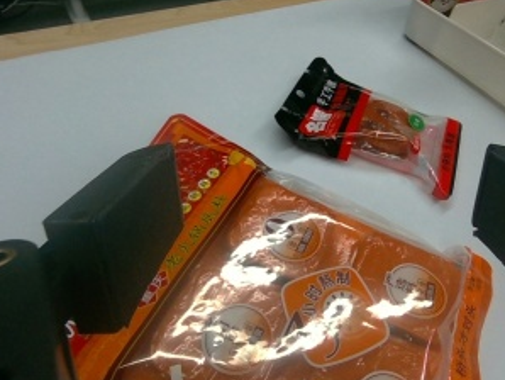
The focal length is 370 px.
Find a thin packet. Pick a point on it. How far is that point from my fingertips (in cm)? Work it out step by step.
Where the fingertips would meet: at (321, 165), depth ≈ 10.8 cm
Thin packet: at (341, 121), depth ≈ 30.6 cm
Ahead = object depth - fingertip depth = 30.6 - 10.8 = 19.8 cm
Right of the fingertips ≈ 2.5 cm
Down from the fingertips ≈ -4.6 cm
Straight-line distance = √(ahead² + right² + down²) = √(19.8² + 2.5² + (-4.6)²) = 20.5 cm
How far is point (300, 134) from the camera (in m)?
0.293
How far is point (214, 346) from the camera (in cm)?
17.9
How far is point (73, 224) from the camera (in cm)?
6.2
